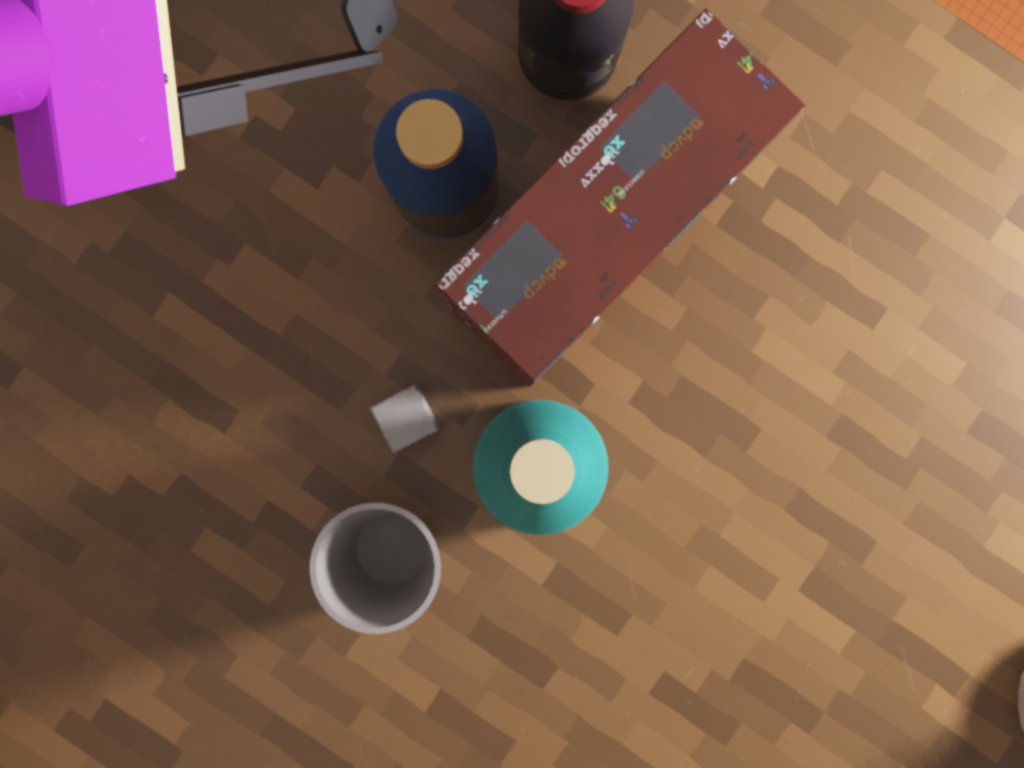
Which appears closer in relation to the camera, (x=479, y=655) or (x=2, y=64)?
(x=2, y=64)

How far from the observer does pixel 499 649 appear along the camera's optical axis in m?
0.874

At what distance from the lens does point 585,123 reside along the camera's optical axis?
34.54 inches

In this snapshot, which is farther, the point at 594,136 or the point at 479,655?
the point at 479,655

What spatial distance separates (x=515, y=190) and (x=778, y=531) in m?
0.246

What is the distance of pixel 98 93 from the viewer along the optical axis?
56.6 centimetres

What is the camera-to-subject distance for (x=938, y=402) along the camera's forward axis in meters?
0.876

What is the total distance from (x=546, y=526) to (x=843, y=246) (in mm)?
254

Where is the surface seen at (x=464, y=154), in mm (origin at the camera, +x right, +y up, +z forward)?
(-23, 109, 728)

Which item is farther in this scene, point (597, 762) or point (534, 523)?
point (597, 762)

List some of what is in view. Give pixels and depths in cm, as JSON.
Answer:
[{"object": "box", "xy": [618, 197], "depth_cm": 65.8}, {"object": "bottle", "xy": [438, 162], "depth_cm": 70.3}]

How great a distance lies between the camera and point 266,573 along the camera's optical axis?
0.875 metres

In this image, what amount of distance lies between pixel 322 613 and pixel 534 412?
201 mm

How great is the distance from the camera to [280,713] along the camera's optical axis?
0.874 metres

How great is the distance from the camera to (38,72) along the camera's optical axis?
1.757ft

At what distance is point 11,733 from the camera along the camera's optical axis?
874 mm

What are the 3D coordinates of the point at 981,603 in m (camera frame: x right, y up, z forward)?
(0.268, -0.125, 0.874)

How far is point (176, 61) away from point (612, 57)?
0.256 meters
